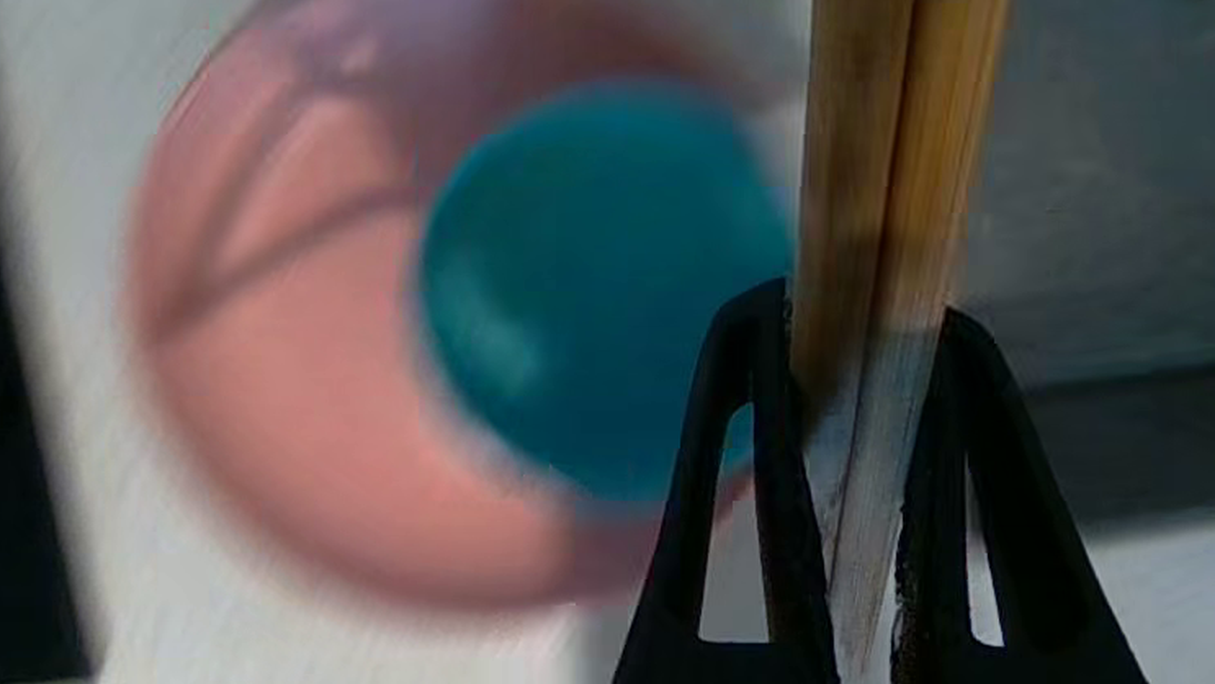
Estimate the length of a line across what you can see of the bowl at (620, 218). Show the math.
Real size ~ 11.0 cm
Edge pixels: (499, 441), (691, 89)
Size in the image = sqrt((691 - 499)**2 + (441 - 89)**2) = 401 px
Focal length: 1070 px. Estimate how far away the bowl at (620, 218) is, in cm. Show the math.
Depth = focal length * real size / size in the image = 1070 * 11.0 / 401 = 29.4 cm
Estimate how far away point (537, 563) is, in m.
0.342
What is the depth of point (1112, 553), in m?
0.387
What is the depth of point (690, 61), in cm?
34.0
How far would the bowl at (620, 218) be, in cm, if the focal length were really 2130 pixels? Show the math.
Depth = focal length * real size / size in the image = 2130 * 11.0 / 401 = 58.4 cm
